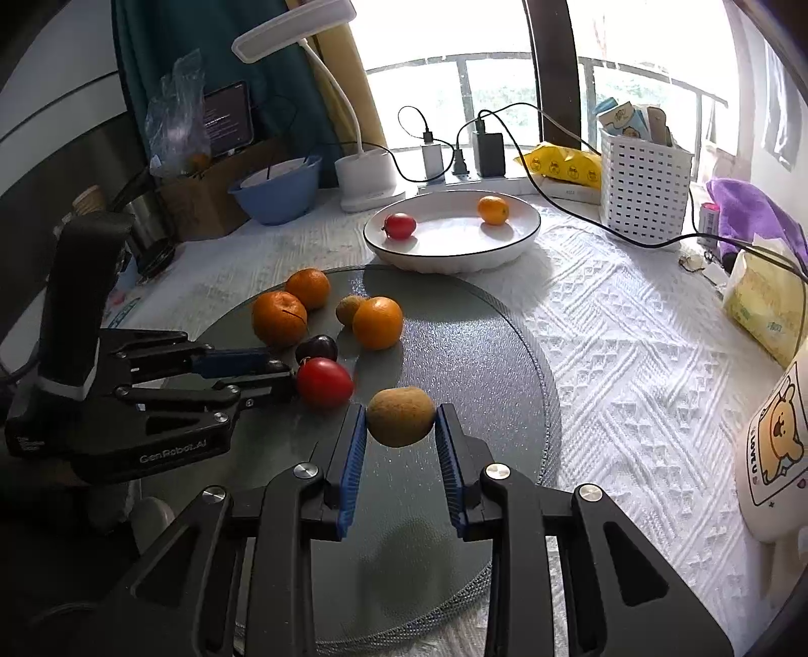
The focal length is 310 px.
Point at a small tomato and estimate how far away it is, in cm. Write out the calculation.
Position in the image: (400, 224)
Edges: (384, 221), (414, 231)
Size in pixels = √((414 - 384)² + (231 - 221)²) = 32 px
Actual size ≈ 3.2 cm
Distance = focal length × actual size / size in pixels = 310 × 3.2 / 32 = 31.0 cm
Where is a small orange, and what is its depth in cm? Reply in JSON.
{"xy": [492, 208], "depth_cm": 29.7}
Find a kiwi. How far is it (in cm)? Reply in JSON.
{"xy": [400, 415], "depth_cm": 11.1}
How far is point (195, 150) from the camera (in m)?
0.434
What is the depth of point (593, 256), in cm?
24.9
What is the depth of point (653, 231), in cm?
23.1
